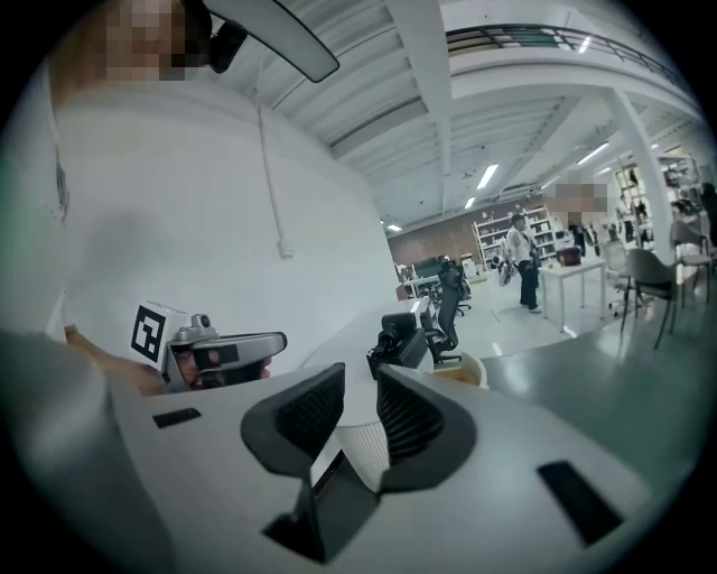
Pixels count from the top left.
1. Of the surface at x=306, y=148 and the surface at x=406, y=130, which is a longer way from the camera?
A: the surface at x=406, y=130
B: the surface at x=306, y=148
A: the surface at x=406, y=130
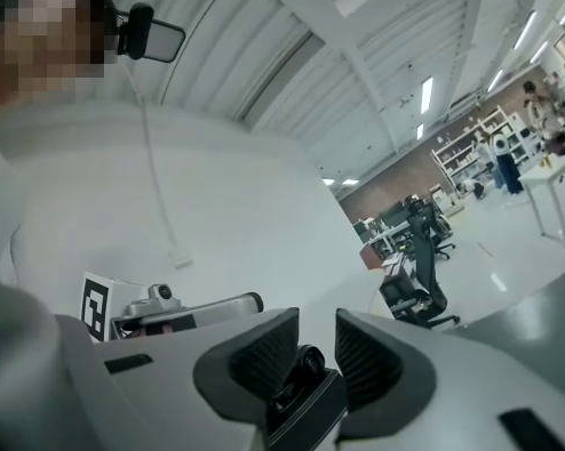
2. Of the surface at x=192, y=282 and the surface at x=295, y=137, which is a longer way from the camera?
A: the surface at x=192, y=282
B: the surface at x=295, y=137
B: the surface at x=295, y=137
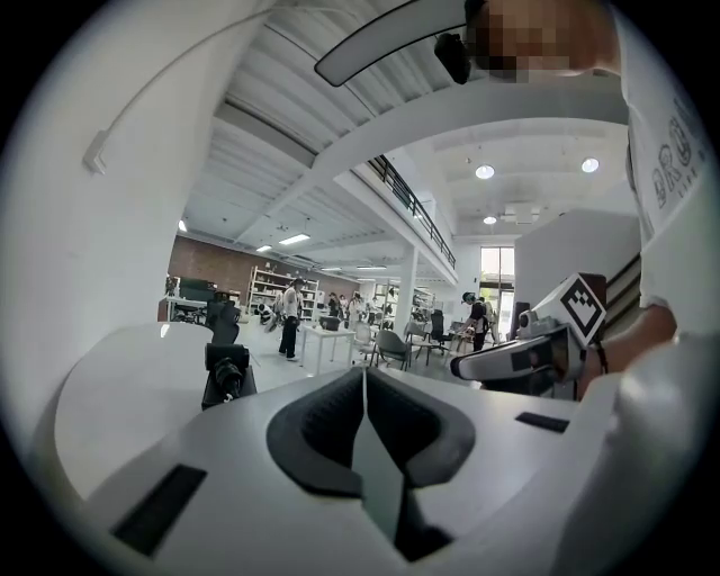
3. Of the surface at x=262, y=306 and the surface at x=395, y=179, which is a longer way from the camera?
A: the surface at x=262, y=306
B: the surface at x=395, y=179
A: the surface at x=262, y=306
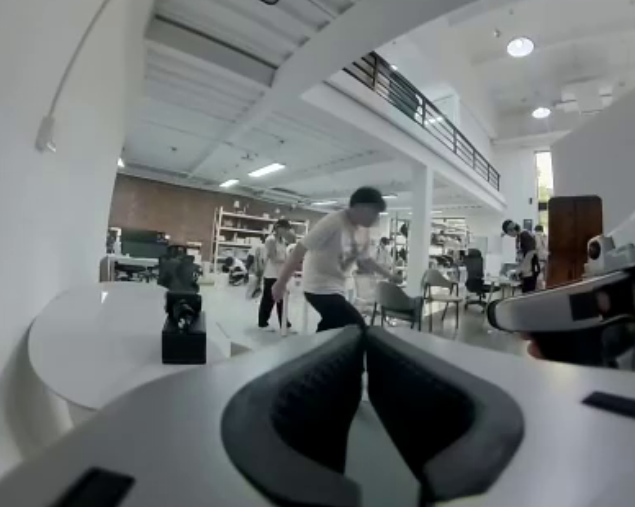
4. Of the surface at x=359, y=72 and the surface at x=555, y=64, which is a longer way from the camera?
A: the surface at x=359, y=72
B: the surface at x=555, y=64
B: the surface at x=555, y=64
